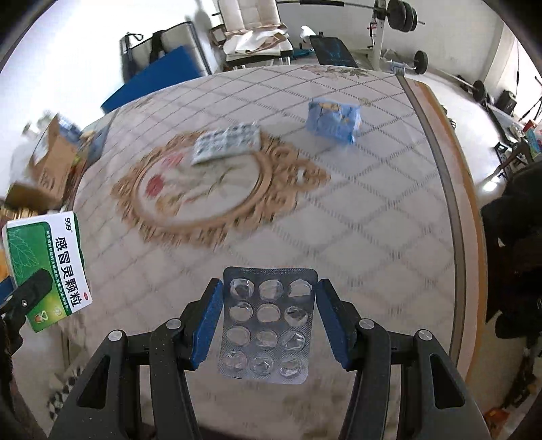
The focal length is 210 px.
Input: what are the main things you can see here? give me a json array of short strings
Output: ["silver blister pack", "small pale blister pack", "crumpled blue wrapper", "green and white packet", "patterned cloth", "black gripper fingers", "barbell"]
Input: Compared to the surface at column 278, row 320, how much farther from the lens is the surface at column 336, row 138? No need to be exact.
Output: Roughly 17 centimetres farther from the camera.
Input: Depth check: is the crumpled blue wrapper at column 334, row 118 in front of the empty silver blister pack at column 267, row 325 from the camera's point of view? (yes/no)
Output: no
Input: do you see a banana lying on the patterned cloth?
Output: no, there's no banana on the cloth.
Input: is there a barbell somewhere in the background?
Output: yes, there's a barbell with weight plates at the back of the room.
